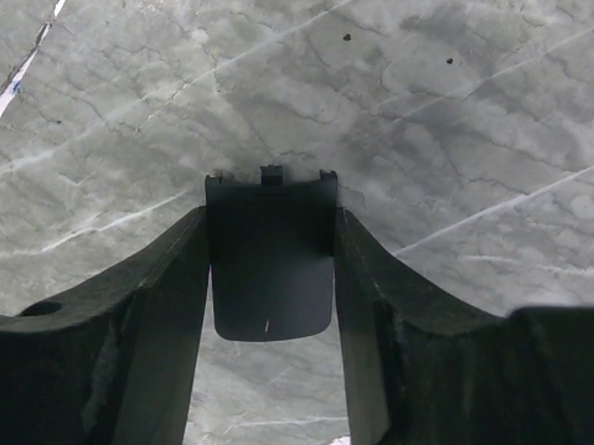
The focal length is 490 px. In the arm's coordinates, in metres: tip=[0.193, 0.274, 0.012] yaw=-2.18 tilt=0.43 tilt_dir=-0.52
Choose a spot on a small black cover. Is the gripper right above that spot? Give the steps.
Small black cover: at (269, 293)
Going straight down, the gripper lands at: (270, 220)
Error right in the picture: about 0.000 m
Error up in the picture: about -0.022 m
Picture right, in the arm's axes = (cos(yaw), sin(yaw)) = (cos(-2.18), sin(-2.18)) = (-0.572, -0.820)
Picture up, in the arm's axes = (-sin(yaw), cos(yaw)) = (0.820, -0.572)
Move = error right * picture right + error up * picture up = 0.000 * (-0.572, -0.820) + (-0.022) * (0.820, -0.572) = (-0.018, 0.013) m
Goal = tip + move = (0.193, 0.274) + (-0.018, 0.013) = (0.175, 0.287) m
Distance to move = sqrt((-0.018)^2 + 0.013^2) = 0.022 m
Lined up (within 0.02 m)? 0.022 >= 0.02, so no
